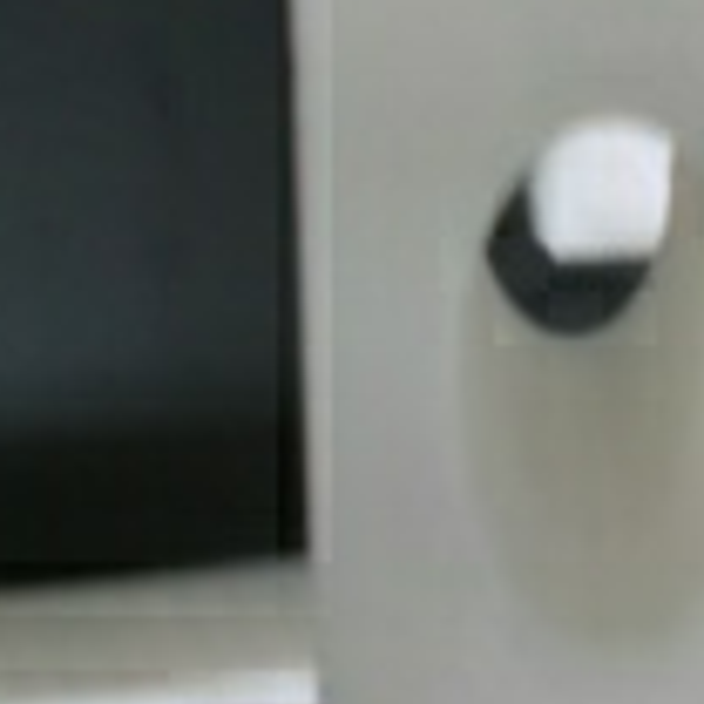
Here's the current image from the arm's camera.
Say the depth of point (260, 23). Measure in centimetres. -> 23.3 centimetres
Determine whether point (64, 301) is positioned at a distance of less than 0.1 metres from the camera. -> no
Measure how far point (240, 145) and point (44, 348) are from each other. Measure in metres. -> 0.051 metres
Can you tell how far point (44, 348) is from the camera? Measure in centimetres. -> 25.1 centimetres
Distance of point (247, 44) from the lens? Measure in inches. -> 9.2 inches
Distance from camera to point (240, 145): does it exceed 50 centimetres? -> no
